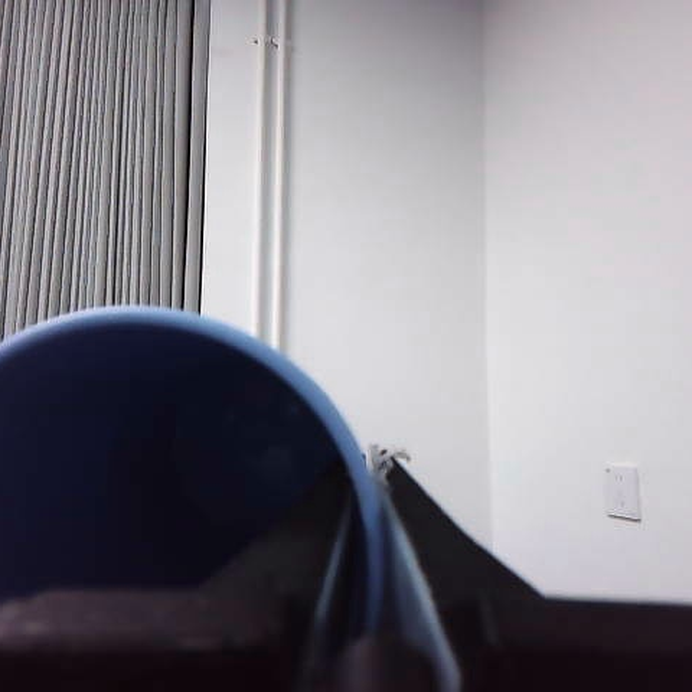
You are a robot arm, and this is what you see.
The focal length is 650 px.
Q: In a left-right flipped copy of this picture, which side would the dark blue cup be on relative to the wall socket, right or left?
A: right
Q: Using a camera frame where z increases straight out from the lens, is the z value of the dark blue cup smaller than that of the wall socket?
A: yes
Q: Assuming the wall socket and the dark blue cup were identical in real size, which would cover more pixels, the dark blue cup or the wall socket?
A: the dark blue cup
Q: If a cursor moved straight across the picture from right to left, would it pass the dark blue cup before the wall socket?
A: no
